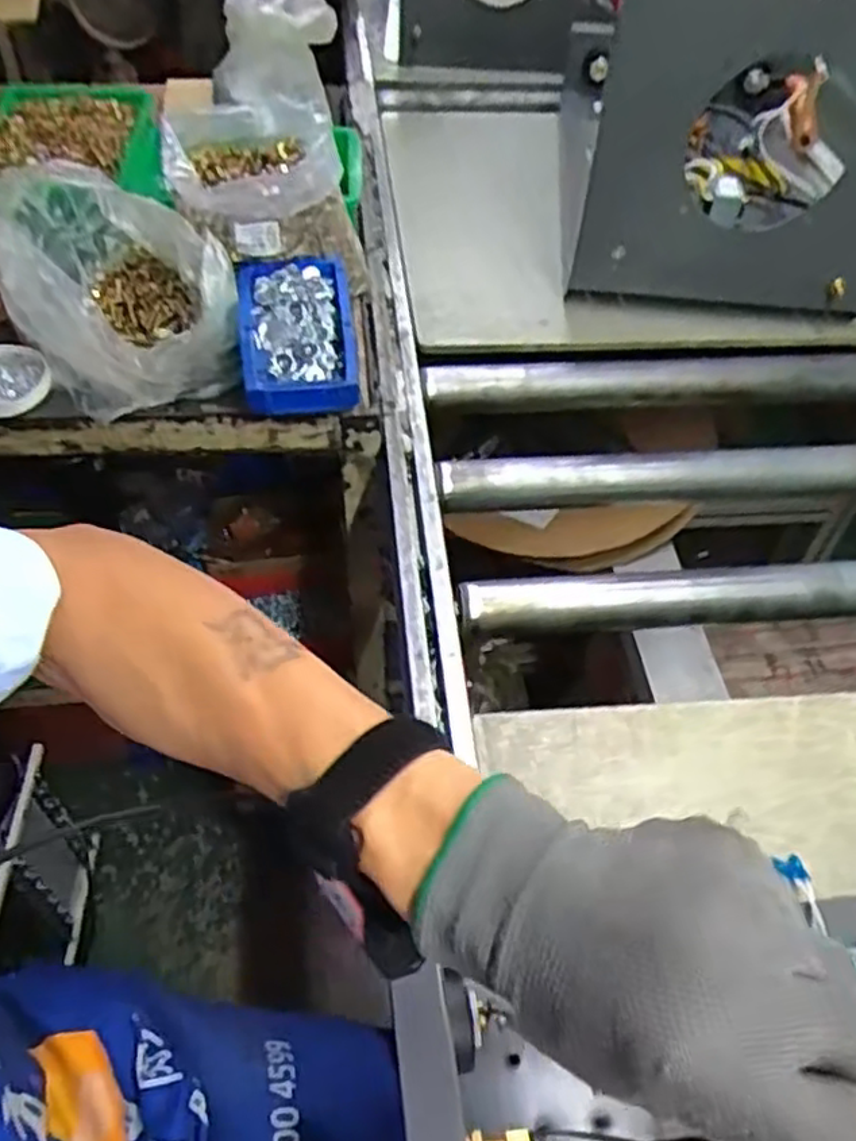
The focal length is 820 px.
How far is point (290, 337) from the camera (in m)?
0.718
